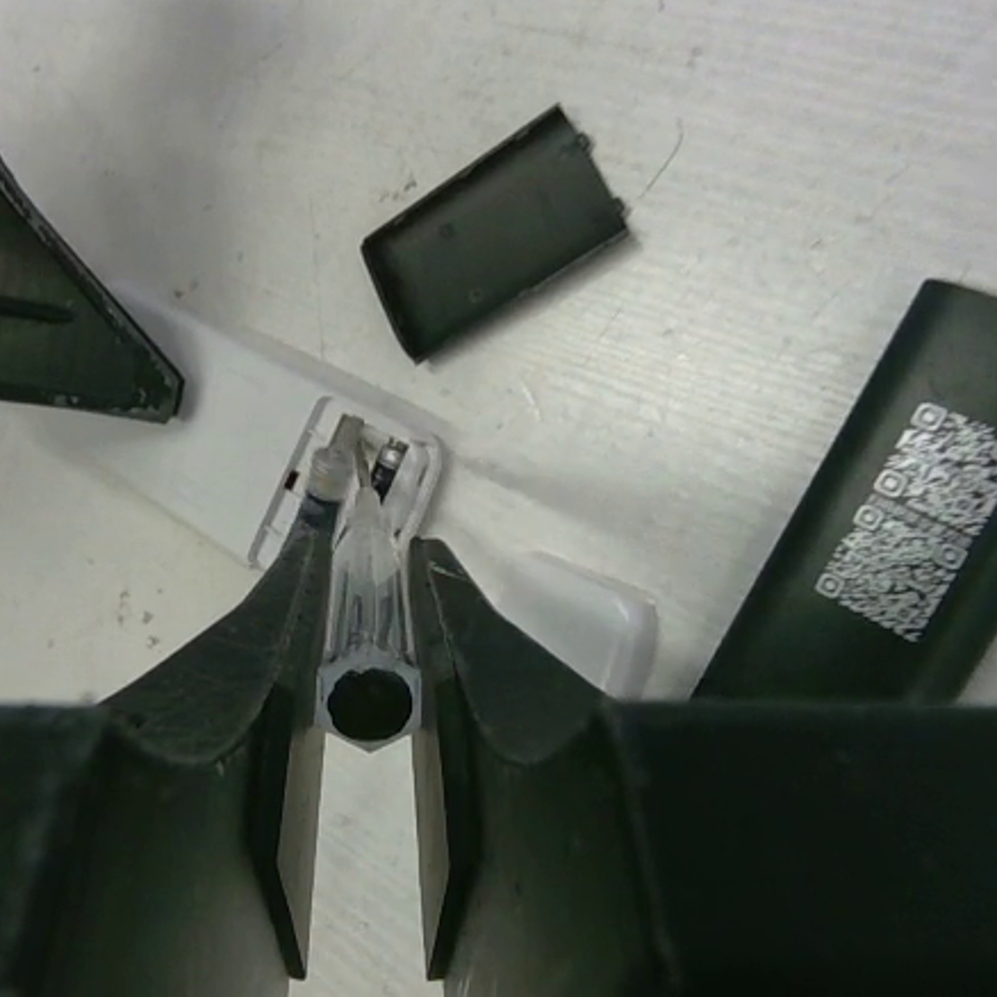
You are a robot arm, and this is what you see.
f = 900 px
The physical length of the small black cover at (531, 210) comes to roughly 2.4 inches.
